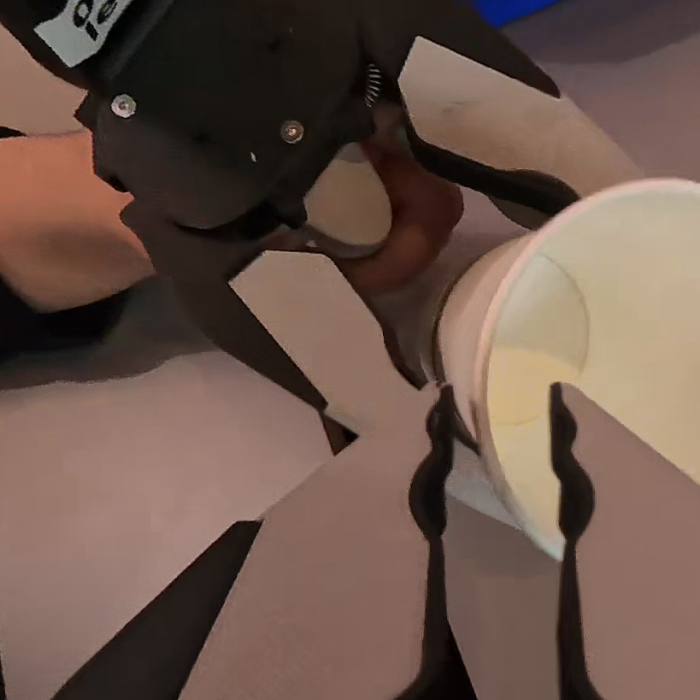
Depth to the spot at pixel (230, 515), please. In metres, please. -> 0.299
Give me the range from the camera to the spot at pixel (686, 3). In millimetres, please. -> 337
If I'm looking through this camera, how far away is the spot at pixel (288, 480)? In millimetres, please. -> 297
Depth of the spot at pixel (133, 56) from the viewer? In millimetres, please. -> 206
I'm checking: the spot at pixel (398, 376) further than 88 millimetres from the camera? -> Yes
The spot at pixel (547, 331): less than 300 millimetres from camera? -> Yes
